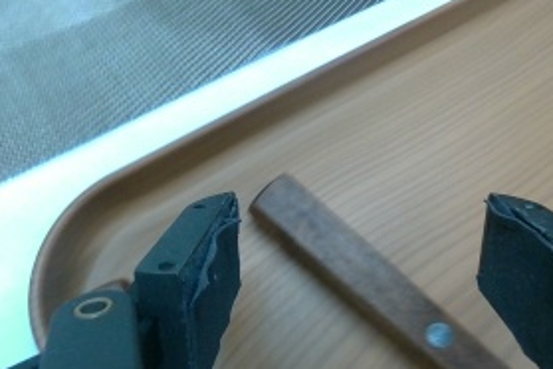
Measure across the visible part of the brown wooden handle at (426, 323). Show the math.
Real size ≈ 1.5 cm
Edge pixels: (404, 350), (440, 309)
Size in the image = √((440 − 404)² + (350 − 309)²) = 55 px
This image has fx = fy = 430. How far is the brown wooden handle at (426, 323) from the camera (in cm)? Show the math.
Distance = focal length × real size ÷ size in the image = 430 × 1.5 ÷ 55 = 11.7 cm
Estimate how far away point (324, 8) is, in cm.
17.6
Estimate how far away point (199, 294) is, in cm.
7.2
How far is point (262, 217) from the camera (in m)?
0.127
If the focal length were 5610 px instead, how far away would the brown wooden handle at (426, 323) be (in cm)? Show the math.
Distance = focal length × real size ÷ size in the image = 5610 × 1.5 ÷ 55 = 153.0 cm
